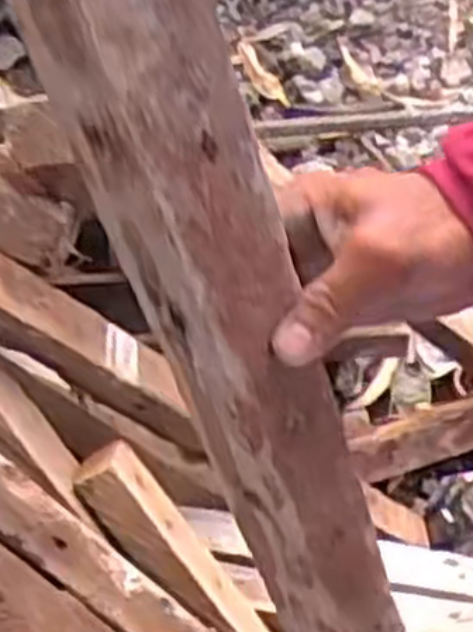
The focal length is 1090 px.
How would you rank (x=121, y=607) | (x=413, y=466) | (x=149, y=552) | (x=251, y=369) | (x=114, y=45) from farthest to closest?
(x=413, y=466)
(x=149, y=552)
(x=121, y=607)
(x=251, y=369)
(x=114, y=45)

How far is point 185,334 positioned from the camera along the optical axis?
1.409ft

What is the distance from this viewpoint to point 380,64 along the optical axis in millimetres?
1617

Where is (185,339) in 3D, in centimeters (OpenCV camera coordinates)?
(-2.0, 1.0, 43.4)

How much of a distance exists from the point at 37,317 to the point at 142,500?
0.164m

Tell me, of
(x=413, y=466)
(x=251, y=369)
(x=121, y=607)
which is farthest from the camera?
(x=413, y=466)

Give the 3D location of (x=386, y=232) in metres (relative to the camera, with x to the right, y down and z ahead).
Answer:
(0.059, -0.032, 0.430)

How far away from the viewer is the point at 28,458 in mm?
799

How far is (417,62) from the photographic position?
1.607 metres

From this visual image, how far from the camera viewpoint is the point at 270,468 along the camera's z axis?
18.32 inches

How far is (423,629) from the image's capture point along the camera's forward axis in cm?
88.8

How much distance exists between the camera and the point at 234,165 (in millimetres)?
403

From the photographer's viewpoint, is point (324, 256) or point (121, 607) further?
point (121, 607)

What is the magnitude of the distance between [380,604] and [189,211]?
10.67 inches

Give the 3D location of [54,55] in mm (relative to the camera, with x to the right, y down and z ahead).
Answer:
(-57, -82, 368)

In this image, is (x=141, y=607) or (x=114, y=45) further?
(x=141, y=607)

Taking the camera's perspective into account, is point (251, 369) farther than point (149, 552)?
No

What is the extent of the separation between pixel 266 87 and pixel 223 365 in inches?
47.89

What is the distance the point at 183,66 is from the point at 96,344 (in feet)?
1.561

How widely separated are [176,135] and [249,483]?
0.548 ft

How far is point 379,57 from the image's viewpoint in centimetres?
162.5

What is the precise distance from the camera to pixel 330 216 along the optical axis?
0.462 meters

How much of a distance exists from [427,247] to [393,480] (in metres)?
0.814
